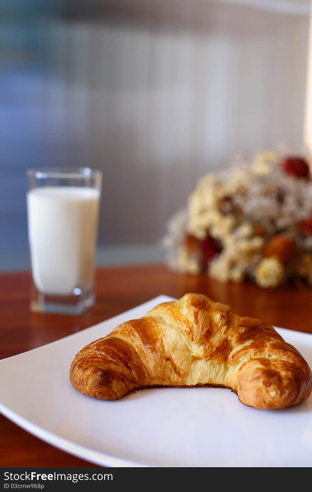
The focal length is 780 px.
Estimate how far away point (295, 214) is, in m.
0.847
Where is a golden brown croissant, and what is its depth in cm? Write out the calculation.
Location: (194, 356)
Edges: (82, 350), (304, 360)
Apparent size = √((304 - 82)² + (360 - 350)²) = 222 px
Real size ≈ 14.8 cm
Distance = focal length × real size / apparent size = 780 × 14.8 / 222 = 52.0 cm
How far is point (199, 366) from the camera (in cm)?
51.6
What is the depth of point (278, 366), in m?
0.496
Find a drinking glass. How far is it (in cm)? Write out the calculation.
Location: (63, 238)
Edges: (62, 313), (64, 168)
Apparent size = √((64 - 62)² + (313 - 168)²) = 145 px
Real size ≈ 12.8 cm
Distance = focal length × real size / apparent size = 780 × 12.8 / 145 = 68.9 cm
